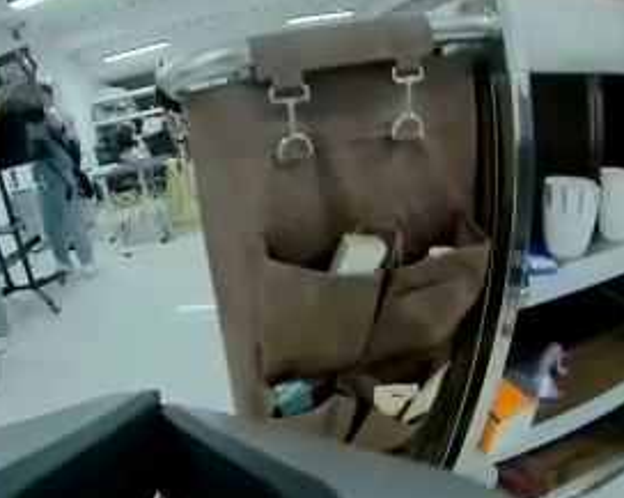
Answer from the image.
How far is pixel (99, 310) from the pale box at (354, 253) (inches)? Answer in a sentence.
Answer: The vector from pixel (99, 310) to the pale box at (354, 253) has a length of 79 inches.
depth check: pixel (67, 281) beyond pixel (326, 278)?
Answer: Yes
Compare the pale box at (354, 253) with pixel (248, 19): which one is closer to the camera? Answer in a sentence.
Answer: Comparing the pale box at (354, 253) with pixel (248, 19), the nearer to the camera is the pale box at (354, 253).
